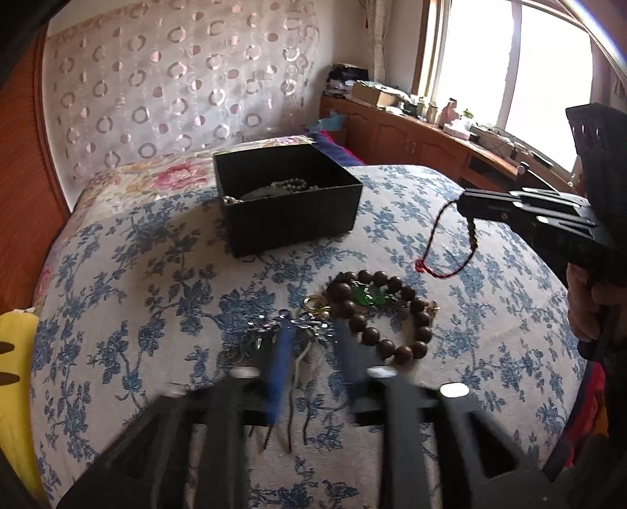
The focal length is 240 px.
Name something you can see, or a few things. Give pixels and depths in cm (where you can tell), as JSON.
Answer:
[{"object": "bed", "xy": [118, 274], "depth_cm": 18.2}, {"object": "thin red cord bracelet", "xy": [443, 251]}]

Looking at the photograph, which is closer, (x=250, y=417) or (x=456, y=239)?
(x=250, y=417)

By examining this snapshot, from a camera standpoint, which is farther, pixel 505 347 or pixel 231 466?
pixel 505 347

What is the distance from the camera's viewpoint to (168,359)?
0.452 ft

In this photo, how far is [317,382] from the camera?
0.142m

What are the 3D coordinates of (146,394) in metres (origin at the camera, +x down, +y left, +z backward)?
(0.086, 0.112, -0.116)

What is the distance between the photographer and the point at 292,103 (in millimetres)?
1774

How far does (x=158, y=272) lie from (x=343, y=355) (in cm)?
18.9

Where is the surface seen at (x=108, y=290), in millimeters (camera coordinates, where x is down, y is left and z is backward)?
(23, 195, -167)

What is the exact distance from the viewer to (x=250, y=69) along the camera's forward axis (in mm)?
1413

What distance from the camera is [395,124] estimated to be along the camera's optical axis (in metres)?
1.355

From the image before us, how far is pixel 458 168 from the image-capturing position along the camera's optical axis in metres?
1.098

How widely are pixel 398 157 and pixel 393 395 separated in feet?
5.523

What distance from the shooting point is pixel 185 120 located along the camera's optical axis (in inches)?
57.49

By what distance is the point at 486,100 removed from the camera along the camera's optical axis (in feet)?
3.533

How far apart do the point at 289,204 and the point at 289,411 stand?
153 millimetres

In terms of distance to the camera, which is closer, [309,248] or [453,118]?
[309,248]

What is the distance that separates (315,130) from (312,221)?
1.766 meters
